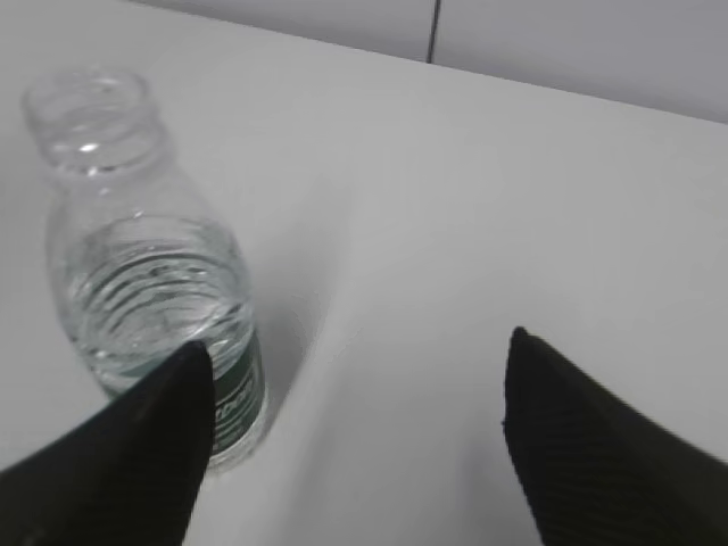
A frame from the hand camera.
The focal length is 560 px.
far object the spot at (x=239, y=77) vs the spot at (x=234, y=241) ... spot at (x=239, y=77)
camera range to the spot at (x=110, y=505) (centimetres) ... 7
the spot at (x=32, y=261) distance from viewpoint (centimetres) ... 32
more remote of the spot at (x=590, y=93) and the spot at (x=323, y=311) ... spot at (x=590, y=93)
